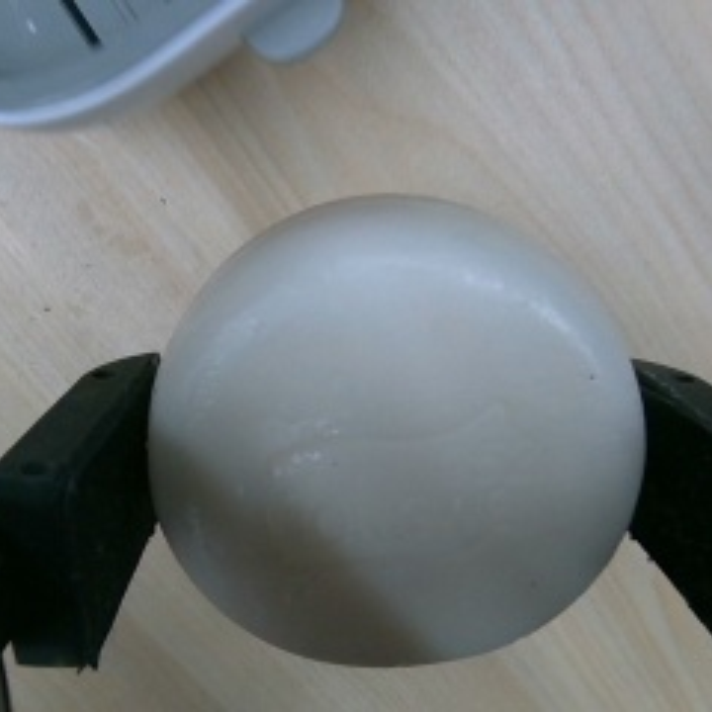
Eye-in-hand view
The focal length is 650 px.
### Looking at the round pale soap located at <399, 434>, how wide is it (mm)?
61

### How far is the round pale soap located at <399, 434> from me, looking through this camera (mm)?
75

